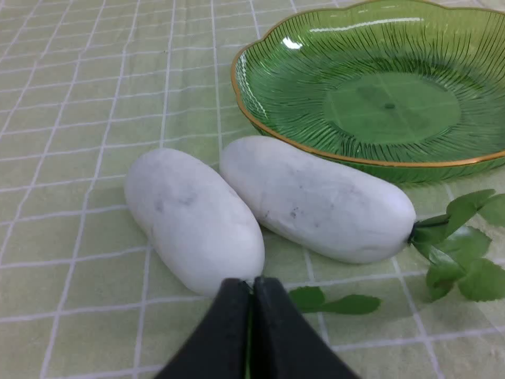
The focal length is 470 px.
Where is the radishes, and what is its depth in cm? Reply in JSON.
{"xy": [193, 218], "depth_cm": 23.9}
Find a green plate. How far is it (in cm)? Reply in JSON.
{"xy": [401, 85], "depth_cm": 40.1}
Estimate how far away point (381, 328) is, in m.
0.24
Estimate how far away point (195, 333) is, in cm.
8.8
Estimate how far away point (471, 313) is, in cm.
23.9
